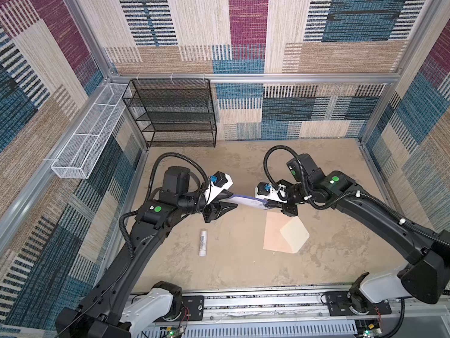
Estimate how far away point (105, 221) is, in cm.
91.8
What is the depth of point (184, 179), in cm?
57.6
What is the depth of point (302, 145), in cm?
121.1
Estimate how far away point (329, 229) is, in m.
0.913
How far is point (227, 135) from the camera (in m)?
1.232
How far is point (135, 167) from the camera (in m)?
1.192
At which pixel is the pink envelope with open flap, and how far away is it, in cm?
(286, 233), 91.2 cm
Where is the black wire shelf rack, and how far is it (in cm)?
(170, 112), 111.6 cm
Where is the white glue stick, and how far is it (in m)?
(203, 233), 0.897 m
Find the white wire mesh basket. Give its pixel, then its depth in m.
(105, 112), 0.872 m
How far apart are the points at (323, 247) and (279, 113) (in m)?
0.642
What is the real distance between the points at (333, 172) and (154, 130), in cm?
92.4
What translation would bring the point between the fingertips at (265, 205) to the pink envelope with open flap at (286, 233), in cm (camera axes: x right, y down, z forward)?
9.7, 14.1, 16.6
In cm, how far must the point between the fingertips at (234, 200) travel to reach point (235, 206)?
2.4
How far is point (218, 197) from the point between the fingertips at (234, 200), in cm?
4.9
